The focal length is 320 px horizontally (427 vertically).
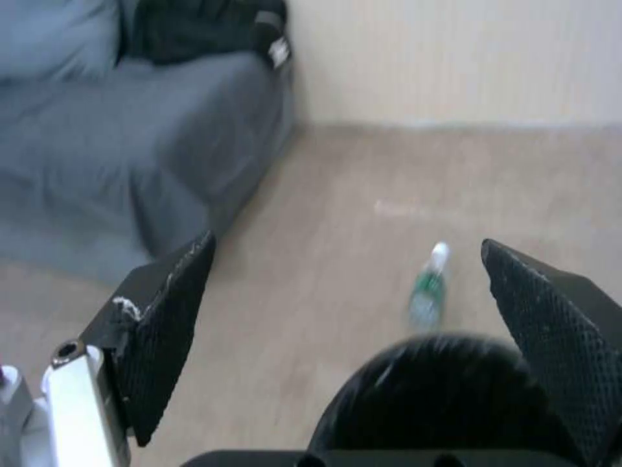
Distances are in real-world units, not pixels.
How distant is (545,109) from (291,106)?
2.740 feet

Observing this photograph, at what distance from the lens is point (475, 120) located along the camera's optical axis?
1.036 m

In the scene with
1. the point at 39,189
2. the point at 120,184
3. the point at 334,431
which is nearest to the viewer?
the point at 334,431

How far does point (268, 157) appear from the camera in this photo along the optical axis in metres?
1.051

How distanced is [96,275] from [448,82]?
1117mm

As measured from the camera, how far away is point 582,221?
0.678 meters

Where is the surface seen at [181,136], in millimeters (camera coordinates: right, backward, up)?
(-266, -649, 155)

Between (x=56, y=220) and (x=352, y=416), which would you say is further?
(x=56, y=220)

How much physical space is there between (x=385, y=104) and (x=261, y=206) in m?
0.537

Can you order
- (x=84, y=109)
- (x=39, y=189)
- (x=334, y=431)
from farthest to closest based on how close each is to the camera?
(x=84, y=109) → (x=39, y=189) → (x=334, y=431)

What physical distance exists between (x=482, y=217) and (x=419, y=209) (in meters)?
0.141

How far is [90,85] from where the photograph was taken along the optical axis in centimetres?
91.9

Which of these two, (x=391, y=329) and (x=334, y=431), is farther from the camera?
(x=391, y=329)

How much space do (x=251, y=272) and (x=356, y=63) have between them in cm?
68.1

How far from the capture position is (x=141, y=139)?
1.980 feet

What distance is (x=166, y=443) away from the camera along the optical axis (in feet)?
1.723

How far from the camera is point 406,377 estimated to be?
0.275 meters

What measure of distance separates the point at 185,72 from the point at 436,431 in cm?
85.4

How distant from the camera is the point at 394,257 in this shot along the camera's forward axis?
2.304 ft

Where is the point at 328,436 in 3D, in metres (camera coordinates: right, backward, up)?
(0.014, -0.253, -0.119)

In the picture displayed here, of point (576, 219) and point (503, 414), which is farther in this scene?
point (576, 219)

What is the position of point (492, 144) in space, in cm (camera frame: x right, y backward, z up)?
(53.4, -93.0, 20.6)

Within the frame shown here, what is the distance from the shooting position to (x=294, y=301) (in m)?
0.674
